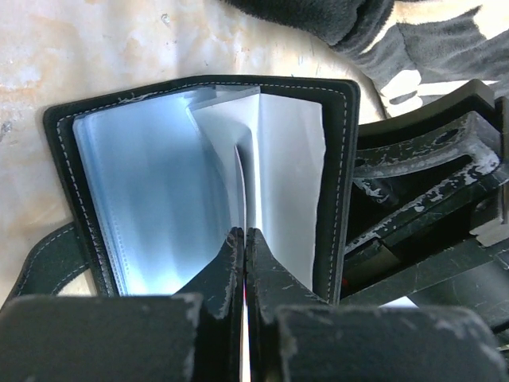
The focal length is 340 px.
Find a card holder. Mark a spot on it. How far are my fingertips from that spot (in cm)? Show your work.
Where the fingertips would meet: pixel (245, 235), depth ≈ 14.9 cm
Card holder: pixel (213, 167), depth ≈ 16.2 cm
Forward = object depth - fingertip depth = 16.2 - 14.9 = 1.3 cm
Right of the fingertips ≈ -1.5 cm
Down from the fingertips ≈ -3.0 cm
Total distance = √(forward² + right² + down²) = √(1.3² + (-1.5)² + (-3.0)²) = 3.6 cm
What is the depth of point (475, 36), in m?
0.245
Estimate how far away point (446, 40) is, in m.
0.250
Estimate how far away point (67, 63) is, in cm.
11.5
